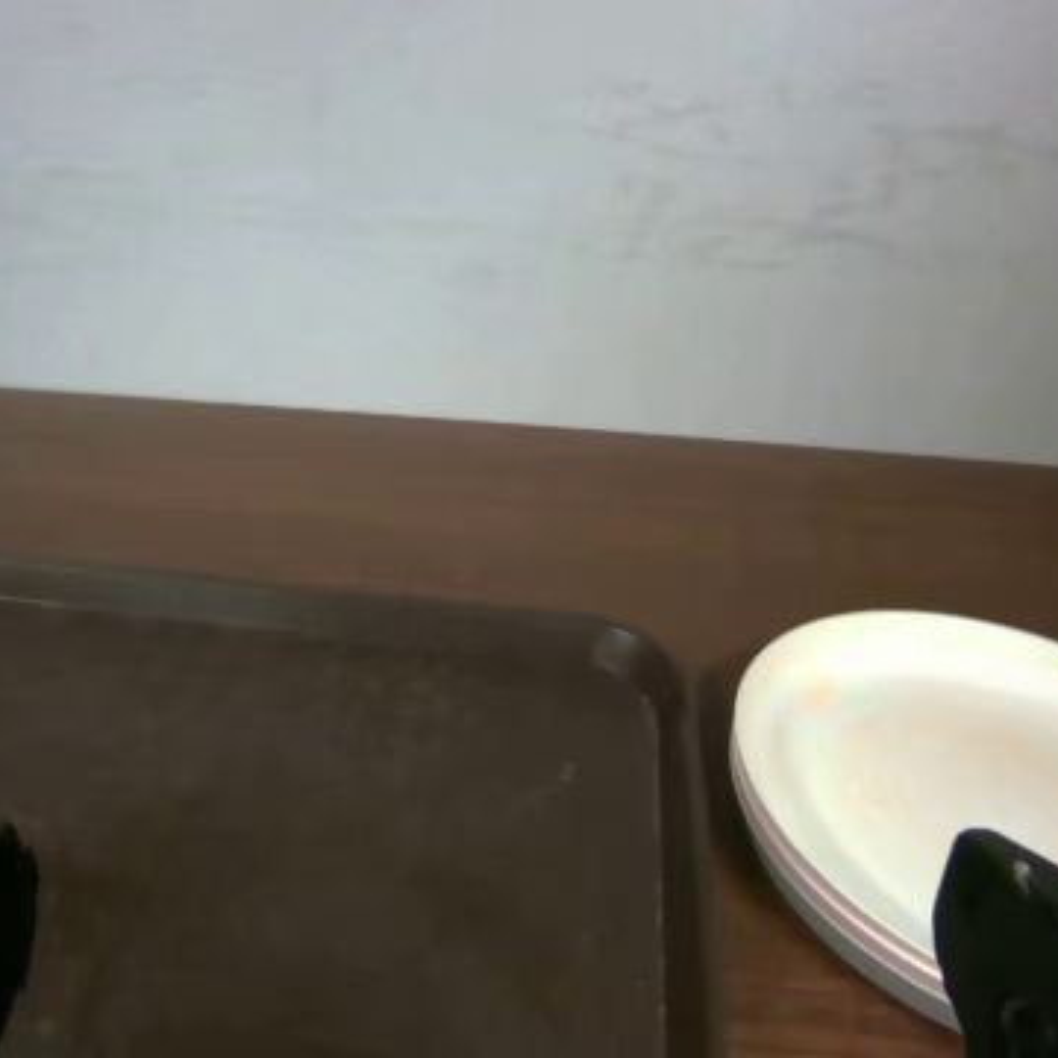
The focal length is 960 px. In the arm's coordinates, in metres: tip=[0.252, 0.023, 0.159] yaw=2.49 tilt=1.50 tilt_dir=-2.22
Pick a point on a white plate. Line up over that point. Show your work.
White plate: pixel (936, 724)
Where the gripper would land: below the picture
Gap right in the picture ≈ 0.178 m
Gap up in the picture ≈ 0.219 m
Picture right, in the arm's axes = (cos(yaw), sin(yaw)) = (cos(2.49), sin(2.49)) = (-0.795, 0.606)
Picture up, in the arm's axes = (-sin(yaw), cos(yaw)) = (-0.606, -0.795)
Move = gap right × picture right + gap up × picture up = 0.178 × (-0.795, 0.606) + 0.219 × (-0.606, -0.795) = (-0.274, -0.066) m
New position = tip + move = (0.252, 0.023) + (-0.274, -0.066) = (-0.022, -0.043) m
Distance to move = √((-0.274)² + (-0.066)²) = 0.282 m
Lined up to begin with (within 0.02 m)? 0.282 ≥ 0.02, so no
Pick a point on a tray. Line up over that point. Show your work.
Tray: pixel (348, 792)
Where the gripper would land: below the picture
Gap right in the picture ≈ -0.044 m
Gap up in the picture ≈ 0.184 m
Picture right, in the arm's axes = (cos(yaw), sin(yaw)) = (cos(2.49), sin(2.49)) = (-0.795, 0.606)
Picture up, in the arm's axes = (-sin(yaw), cos(yaw)) = (-0.606, -0.795)
Move = gap right × picture right + gap up × picture up = -0.044 × (-0.795, 0.606) + 0.184 × (-0.606, -0.795) = (-0.077, -0.173) m
New position = tip + move = (0.252, 0.023) + (-0.077, -0.173) = (0.175, -0.150) m
Distance to move = √((-0.077)² + (-0.173)²) = 0.189 m
Lined up to begin with (within 0.02 m)? 0.189 ≥ 0.02, so no
